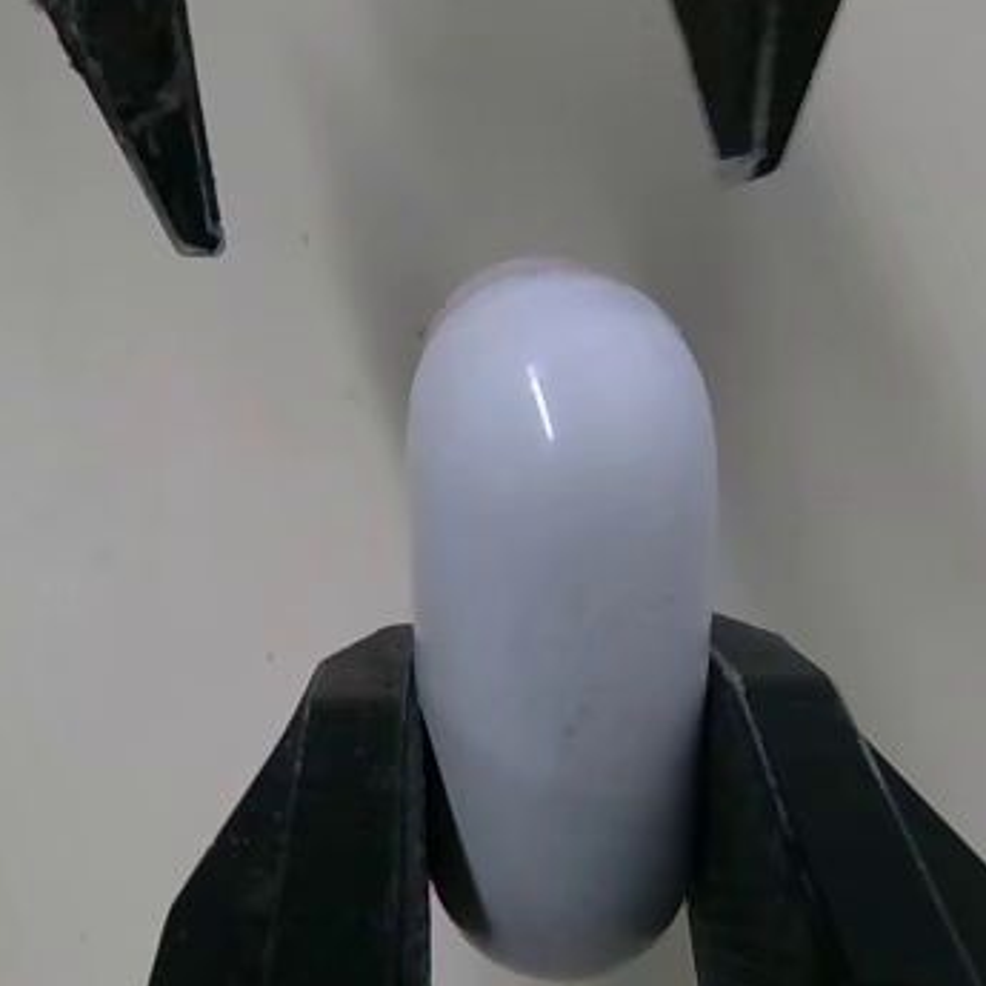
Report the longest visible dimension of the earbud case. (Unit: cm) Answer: 5.0
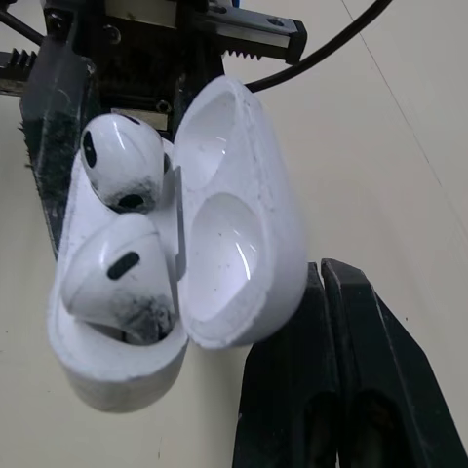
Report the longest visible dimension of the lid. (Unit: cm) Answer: 4.4
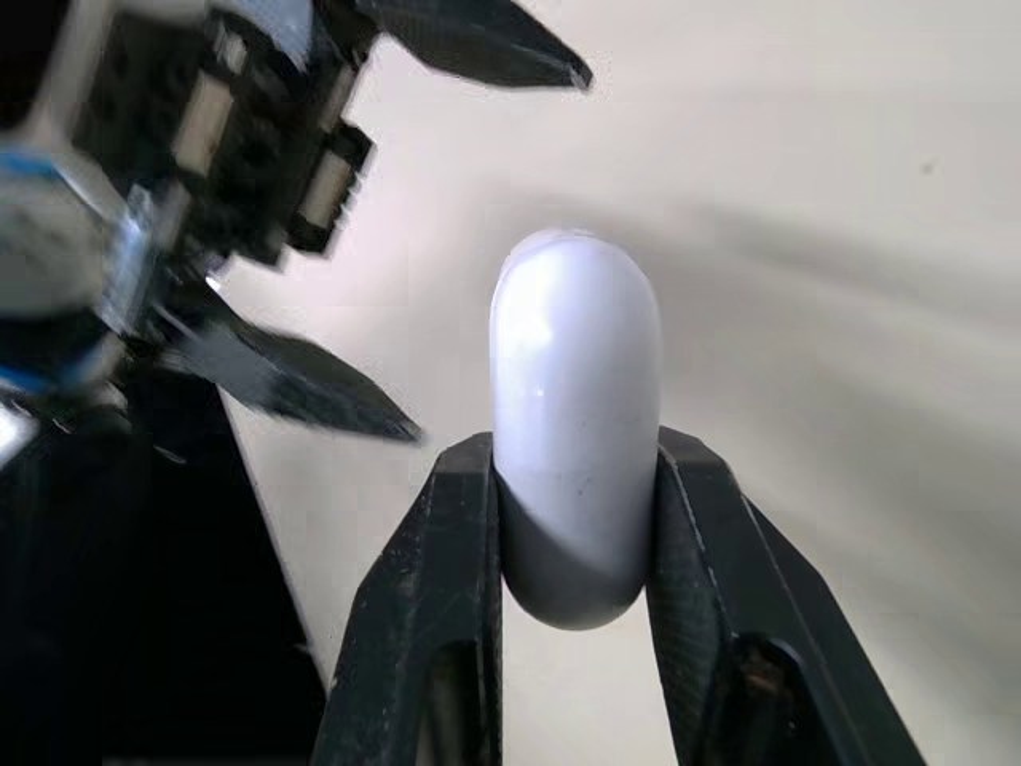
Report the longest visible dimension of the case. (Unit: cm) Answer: 4.9
